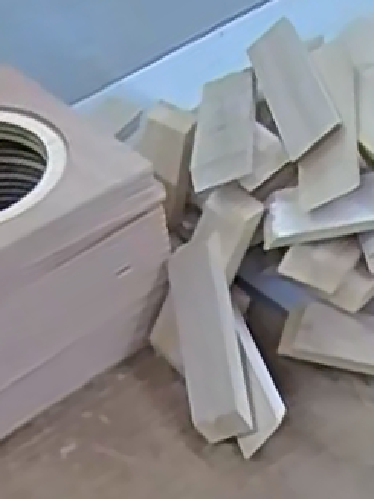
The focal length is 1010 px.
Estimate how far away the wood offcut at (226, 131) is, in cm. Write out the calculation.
Opposite edges: (227, 74), (219, 186)
True span ≈ 5.7 cm
Apparent span = √((227 - 219)² + (186 - 74)²) = 112 px
Depth = focal length × true span / apparent span = 1010 × 5.7 / 112 = 51.4 cm
